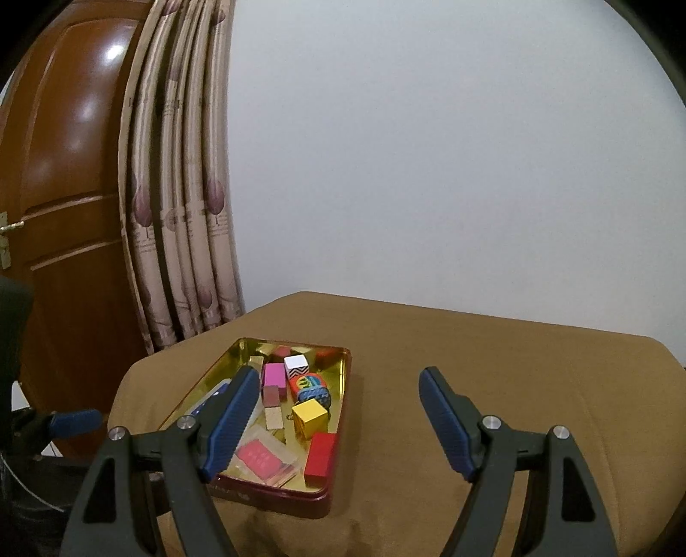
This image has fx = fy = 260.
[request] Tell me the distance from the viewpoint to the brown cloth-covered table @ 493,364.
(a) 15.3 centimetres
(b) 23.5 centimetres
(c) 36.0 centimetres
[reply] c
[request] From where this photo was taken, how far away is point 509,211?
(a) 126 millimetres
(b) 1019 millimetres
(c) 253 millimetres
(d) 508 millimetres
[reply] d
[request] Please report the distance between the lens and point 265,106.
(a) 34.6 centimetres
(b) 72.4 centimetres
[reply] b
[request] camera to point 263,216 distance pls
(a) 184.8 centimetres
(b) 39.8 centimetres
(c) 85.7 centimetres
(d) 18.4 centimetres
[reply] c
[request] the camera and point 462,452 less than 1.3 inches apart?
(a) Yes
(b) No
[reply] b
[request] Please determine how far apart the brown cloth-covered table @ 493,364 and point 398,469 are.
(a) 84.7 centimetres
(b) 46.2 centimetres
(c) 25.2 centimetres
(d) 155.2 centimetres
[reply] c
